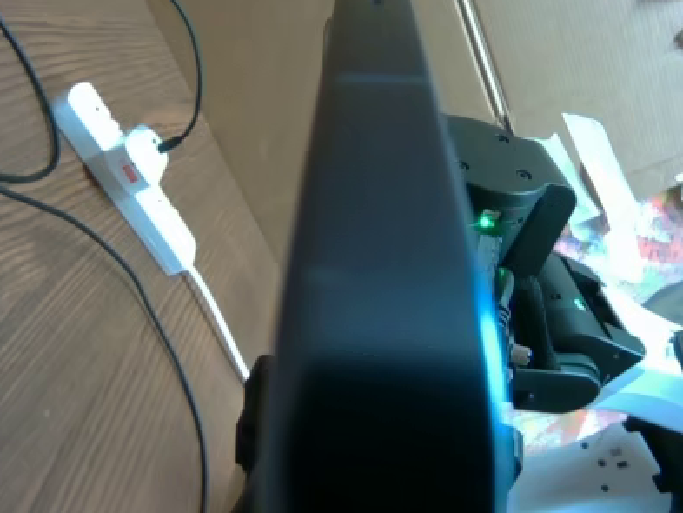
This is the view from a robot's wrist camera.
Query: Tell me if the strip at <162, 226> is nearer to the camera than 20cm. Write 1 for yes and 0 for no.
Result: 0
